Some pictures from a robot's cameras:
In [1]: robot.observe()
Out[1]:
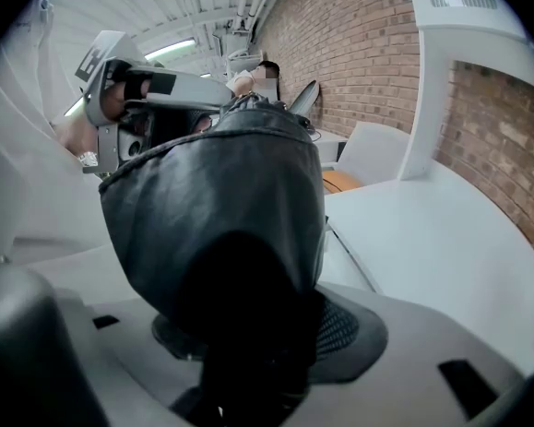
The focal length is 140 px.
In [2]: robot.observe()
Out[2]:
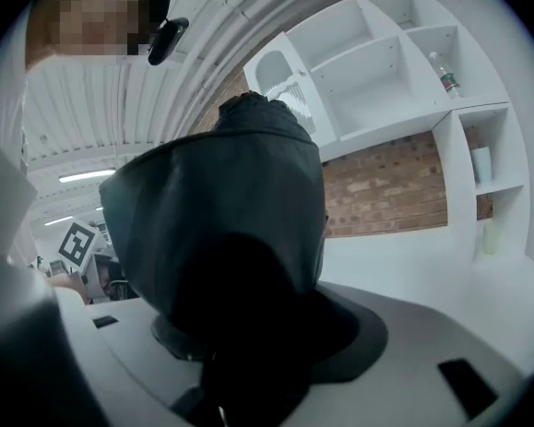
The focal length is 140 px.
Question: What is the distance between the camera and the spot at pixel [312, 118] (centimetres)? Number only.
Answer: 43.8

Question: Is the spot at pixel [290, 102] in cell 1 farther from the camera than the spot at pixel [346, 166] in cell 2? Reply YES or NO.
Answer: YES

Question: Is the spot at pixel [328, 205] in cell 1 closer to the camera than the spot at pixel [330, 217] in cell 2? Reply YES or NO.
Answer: YES

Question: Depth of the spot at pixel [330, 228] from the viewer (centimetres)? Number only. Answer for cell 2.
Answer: 79.9

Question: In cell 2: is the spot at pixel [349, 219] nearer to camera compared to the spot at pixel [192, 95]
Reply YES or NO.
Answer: YES

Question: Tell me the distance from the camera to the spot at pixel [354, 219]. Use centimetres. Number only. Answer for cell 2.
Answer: 70.0

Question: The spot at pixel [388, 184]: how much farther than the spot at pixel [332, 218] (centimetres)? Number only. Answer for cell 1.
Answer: 7.6

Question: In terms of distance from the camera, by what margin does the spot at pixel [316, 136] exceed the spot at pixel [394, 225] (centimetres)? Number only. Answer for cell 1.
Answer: 65.2

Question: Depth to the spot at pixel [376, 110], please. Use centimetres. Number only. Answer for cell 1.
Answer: 57.7

